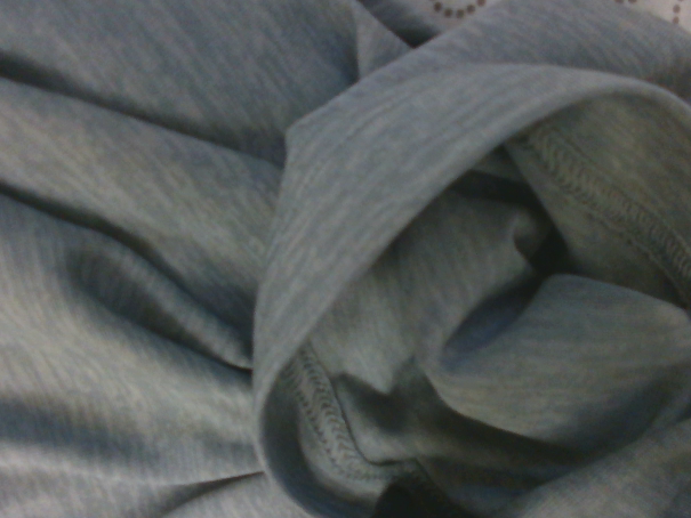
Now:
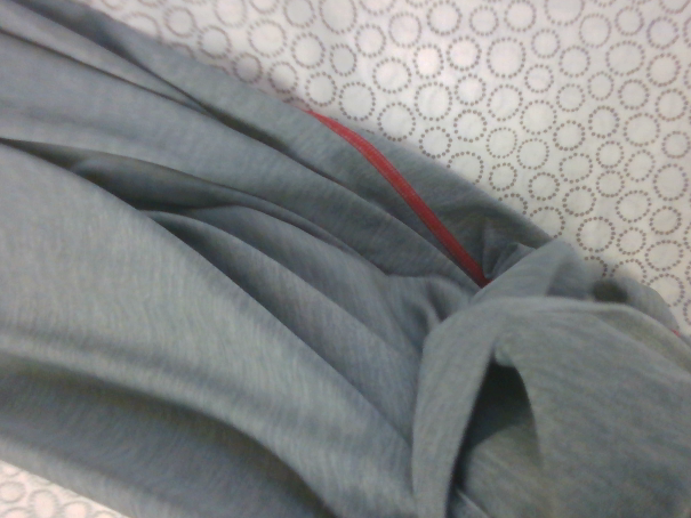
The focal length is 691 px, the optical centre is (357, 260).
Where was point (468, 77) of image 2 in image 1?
out of view
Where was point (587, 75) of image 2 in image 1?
out of view
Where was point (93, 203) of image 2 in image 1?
out of view
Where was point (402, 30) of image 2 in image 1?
out of view
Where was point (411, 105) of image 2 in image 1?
out of view
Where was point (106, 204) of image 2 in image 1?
out of view
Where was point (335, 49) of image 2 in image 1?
out of view
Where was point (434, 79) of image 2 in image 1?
out of view
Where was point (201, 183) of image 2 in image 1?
out of view
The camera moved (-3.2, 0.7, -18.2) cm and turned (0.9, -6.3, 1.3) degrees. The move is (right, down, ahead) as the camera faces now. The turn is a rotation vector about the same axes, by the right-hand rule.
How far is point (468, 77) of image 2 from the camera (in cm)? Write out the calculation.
In image 1: out of view, so can't triangulate
Estimated depth: about 29.4 cm
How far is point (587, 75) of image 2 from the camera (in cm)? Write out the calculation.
In image 1: out of view, so can't triangulate
Estimated depth: about 29.1 cm
